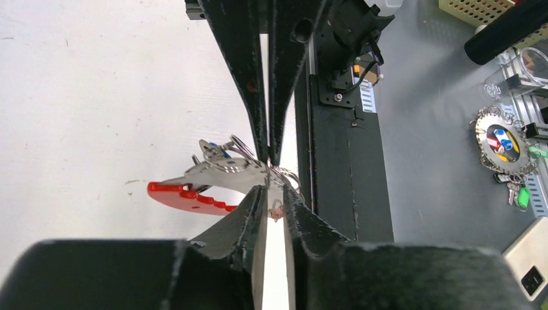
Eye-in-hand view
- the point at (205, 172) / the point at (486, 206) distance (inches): 22.4
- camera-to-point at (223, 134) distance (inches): 16.6
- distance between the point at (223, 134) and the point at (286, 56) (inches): 12.4
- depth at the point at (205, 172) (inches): 6.4
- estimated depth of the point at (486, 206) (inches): 20.6
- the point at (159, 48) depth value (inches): 17.4
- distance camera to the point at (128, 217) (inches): 13.9
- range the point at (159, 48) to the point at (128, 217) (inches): 10.4
